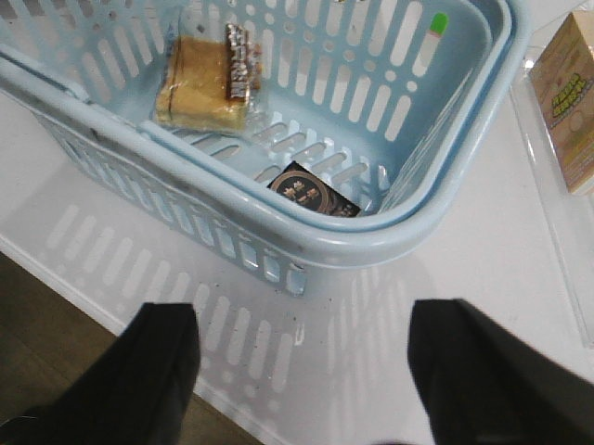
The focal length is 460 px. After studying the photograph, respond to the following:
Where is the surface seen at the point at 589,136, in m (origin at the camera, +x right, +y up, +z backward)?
(0.257, 0.065, -0.400)

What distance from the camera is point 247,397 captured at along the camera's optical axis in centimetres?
33.5

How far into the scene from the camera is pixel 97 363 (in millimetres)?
87

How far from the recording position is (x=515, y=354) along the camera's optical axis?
0.081m

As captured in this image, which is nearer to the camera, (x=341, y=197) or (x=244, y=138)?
(x=341, y=197)

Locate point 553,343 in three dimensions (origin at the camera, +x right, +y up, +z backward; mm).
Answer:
(207, -105, -368)

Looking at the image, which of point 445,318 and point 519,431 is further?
point 445,318

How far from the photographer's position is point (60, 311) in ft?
3.667

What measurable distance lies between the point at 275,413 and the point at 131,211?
20.3 centimetres

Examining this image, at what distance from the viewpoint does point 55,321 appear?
1107 millimetres

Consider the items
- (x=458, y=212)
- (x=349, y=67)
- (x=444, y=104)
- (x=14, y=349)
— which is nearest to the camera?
(x=444, y=104)

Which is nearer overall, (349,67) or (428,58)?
(428,58)

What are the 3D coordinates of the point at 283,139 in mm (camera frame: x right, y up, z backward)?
(-10, 69, -433)

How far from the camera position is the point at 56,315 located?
1113 mm

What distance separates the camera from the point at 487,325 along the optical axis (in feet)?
0.300

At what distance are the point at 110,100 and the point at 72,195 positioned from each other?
91 mm

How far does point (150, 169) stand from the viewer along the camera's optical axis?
0.705 feet

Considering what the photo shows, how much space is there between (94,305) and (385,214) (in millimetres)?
262

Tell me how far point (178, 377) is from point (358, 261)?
117 millimetres

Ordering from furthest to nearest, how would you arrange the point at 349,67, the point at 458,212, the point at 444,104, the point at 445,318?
the point at 458,212
the point at 349,67
the point at 444,104
the point at 445,318

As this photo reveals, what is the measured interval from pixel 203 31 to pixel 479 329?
0.414 m

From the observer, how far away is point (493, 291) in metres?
0.385

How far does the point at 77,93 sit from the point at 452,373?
0.685ft
